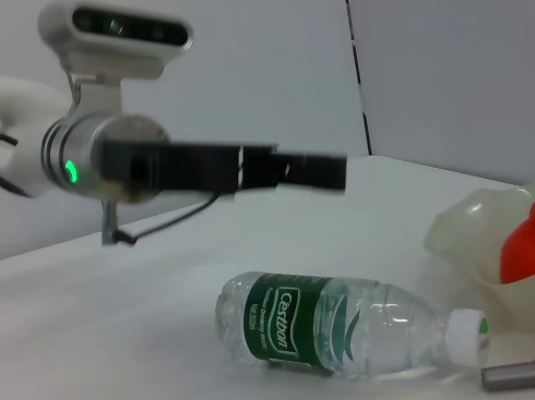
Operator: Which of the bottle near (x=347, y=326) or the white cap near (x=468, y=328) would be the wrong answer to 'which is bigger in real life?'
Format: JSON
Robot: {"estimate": "the white cap"}
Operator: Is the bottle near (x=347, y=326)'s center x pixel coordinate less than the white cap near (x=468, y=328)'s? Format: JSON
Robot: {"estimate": "yes"}
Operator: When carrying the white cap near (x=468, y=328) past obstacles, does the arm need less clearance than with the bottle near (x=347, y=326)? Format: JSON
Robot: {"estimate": "yes"}
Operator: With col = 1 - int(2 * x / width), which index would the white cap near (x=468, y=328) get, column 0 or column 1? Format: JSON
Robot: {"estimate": "column 0"}
